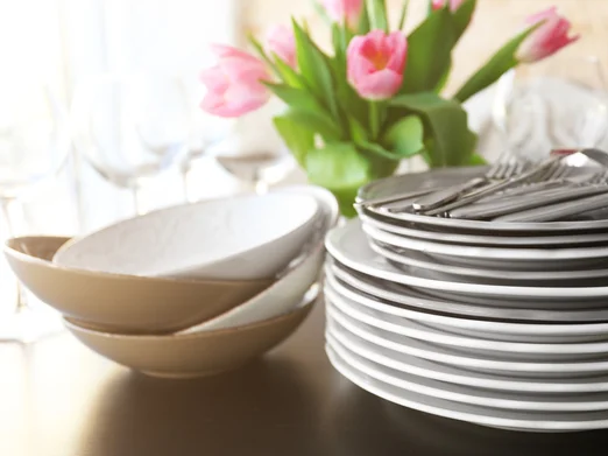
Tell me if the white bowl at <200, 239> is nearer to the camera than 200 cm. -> yes
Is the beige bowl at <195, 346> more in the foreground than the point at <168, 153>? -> yes
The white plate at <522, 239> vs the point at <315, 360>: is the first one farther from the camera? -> no
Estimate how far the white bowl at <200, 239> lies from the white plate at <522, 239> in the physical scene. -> ~331 mm
